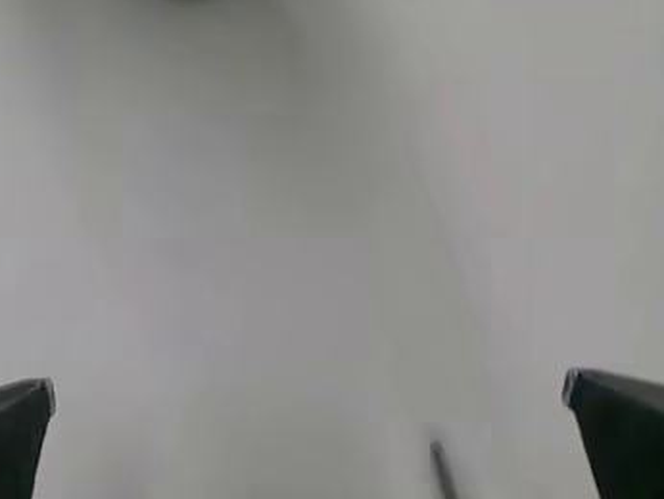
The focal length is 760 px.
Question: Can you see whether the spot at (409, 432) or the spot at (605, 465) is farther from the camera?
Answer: The spot at (409, 432)

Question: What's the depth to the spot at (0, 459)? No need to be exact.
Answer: 8 cm

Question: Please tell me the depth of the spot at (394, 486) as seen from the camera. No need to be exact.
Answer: 19 cm

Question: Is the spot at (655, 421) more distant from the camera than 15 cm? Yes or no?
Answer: No

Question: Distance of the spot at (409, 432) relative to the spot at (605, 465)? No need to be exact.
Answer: 10 cm

